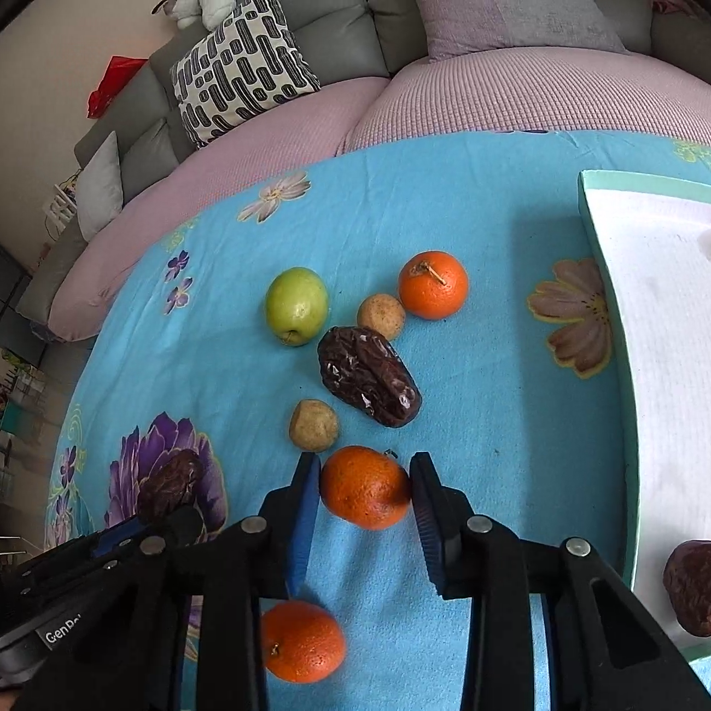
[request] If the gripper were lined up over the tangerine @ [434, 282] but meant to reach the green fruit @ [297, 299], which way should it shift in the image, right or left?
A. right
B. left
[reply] B.
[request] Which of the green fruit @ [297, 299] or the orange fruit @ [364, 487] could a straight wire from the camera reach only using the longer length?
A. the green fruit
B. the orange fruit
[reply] A.
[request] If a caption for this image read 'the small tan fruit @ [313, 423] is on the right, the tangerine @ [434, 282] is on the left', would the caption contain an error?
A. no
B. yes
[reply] B.
